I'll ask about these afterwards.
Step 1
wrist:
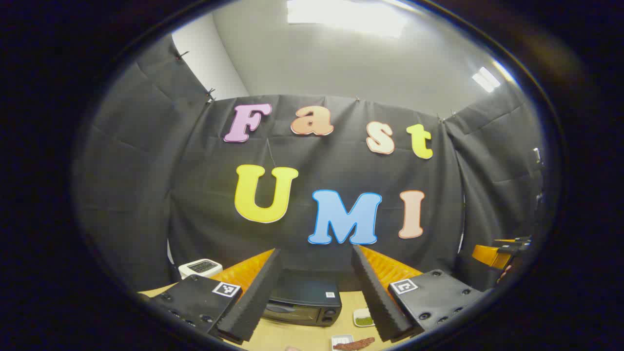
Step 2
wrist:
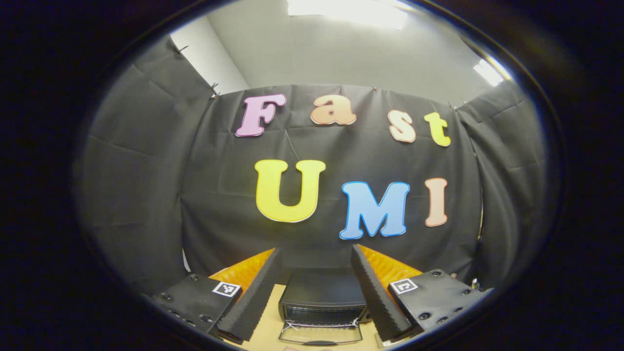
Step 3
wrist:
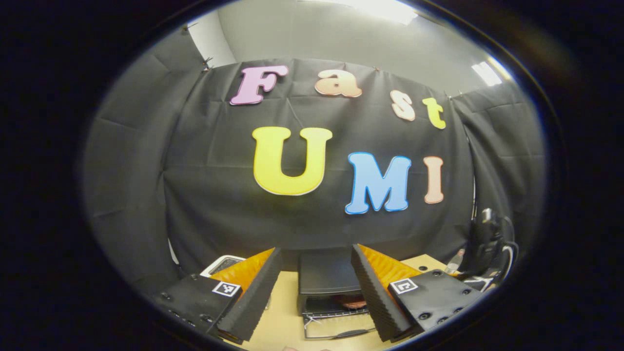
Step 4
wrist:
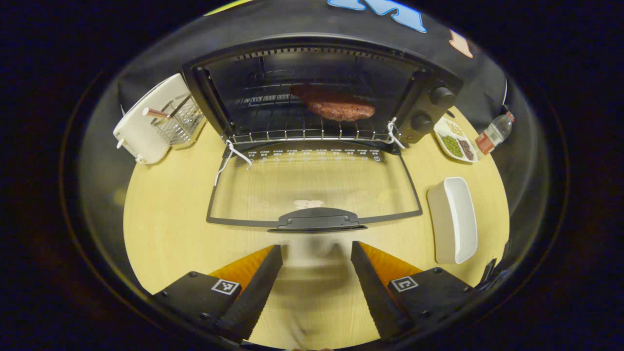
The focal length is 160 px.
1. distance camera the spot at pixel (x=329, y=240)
181 mm.
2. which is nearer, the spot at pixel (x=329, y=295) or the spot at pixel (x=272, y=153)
The spot at pixel (x=329, y=295).
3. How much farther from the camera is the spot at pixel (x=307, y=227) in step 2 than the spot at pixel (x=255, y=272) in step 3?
595 mm.
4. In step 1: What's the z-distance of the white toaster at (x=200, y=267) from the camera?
455 mm.
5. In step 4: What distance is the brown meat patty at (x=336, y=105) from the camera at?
180 mm.
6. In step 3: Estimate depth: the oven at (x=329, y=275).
398 mm.
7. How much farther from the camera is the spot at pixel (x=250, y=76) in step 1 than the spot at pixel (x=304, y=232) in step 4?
1643 mm.
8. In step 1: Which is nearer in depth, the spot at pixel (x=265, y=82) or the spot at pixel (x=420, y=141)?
The spot at pixel (x=420, y=141).
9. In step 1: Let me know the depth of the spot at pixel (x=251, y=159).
824 mm.
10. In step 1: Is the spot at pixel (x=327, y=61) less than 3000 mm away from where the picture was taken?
Yes.
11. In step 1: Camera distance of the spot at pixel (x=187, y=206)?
738 mm.
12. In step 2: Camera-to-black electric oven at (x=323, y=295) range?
390 mm.
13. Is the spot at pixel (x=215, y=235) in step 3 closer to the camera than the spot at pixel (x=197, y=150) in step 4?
No.
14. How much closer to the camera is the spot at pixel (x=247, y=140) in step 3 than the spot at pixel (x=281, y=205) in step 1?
117 mm.
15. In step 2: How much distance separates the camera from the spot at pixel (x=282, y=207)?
710 mm.
